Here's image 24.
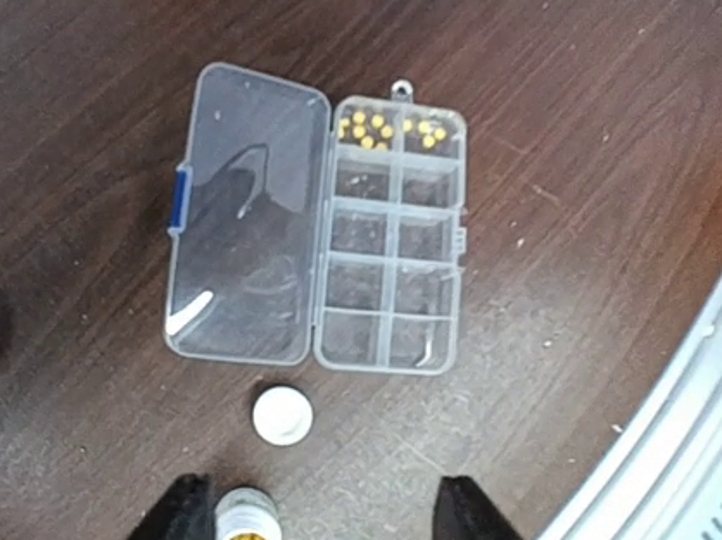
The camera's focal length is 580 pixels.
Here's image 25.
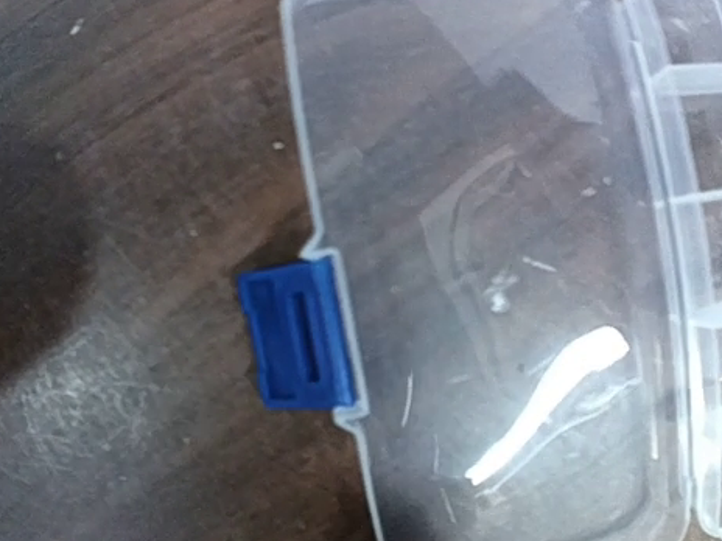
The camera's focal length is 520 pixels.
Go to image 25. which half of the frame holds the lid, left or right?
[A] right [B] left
A
